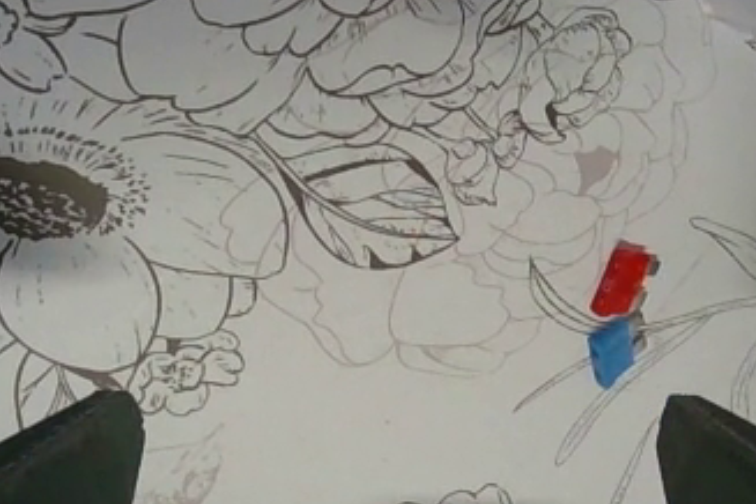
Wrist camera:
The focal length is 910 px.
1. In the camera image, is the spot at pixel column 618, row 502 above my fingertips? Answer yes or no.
no
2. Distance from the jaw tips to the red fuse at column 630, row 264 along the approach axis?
approx. 0.082 metres
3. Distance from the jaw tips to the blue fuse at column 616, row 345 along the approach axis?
approx. 0.073 metres
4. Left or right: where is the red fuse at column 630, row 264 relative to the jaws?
right
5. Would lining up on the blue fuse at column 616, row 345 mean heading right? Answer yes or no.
yes
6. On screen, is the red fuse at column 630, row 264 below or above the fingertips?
above
